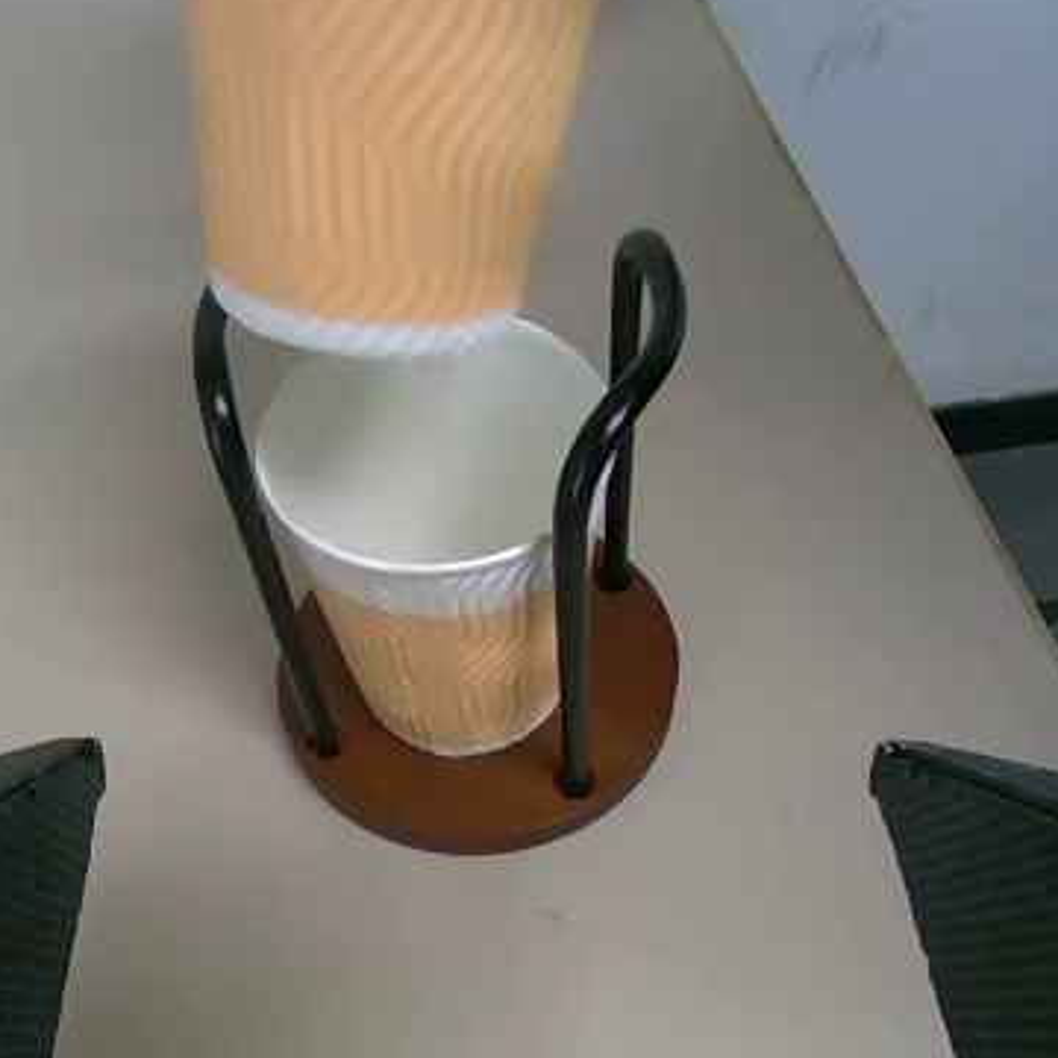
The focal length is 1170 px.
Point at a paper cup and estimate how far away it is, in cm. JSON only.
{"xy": [380, 119], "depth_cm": 16.0}
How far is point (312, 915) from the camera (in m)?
0.283
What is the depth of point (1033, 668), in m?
0.296
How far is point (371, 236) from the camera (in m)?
0.172
